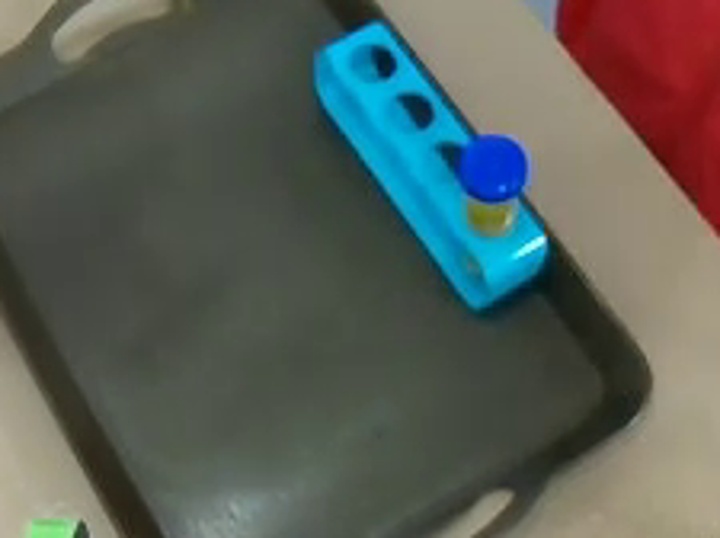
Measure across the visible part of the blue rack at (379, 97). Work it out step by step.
True span ≈ 17.3 cm
Opposite edges: (341, 39), (519, 285)
Apparent span = √((519 − 341)² + (285 − 39)²) = 304 px
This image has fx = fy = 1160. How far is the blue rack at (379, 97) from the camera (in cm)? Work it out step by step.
Distance = focal length × true span / apparent span = 1160 × 17.3 / 304 = 66.0 cm
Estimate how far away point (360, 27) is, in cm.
71.4
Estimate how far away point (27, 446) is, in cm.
61.4
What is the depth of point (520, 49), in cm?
73.0
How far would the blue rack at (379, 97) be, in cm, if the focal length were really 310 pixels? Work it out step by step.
Distance = focal length × true span / apparent span = 310 × 17.3 / 304 = 17.6 cm
